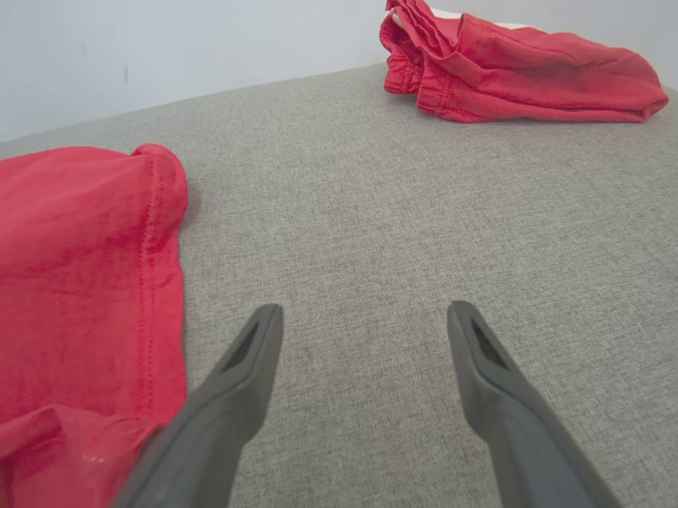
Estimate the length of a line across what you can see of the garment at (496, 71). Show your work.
Physical size ≈ 19.7 cm
Edges: (380, 36), (647, 118)
Size in pixels = √((647 − 380)² + (118 − 36)²) = 279 px
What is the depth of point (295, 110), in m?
0.30
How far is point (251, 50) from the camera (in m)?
0.51
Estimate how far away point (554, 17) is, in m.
0.56
